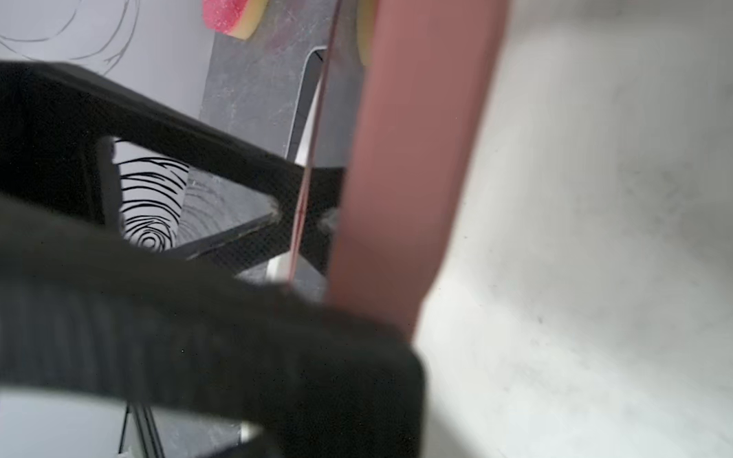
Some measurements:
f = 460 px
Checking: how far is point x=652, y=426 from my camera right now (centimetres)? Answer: 15.2 cm
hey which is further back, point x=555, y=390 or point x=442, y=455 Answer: point x=442, y=455
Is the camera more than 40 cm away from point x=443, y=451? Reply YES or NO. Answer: NO
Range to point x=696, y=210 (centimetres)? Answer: 14.9 cm
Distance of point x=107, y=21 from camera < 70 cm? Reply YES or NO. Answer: YES
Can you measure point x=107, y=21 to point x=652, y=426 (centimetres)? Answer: 61.9 cm
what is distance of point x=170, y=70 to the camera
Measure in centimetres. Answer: 57.8 cm
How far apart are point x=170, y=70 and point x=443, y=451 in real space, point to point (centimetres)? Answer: 54.7 cm
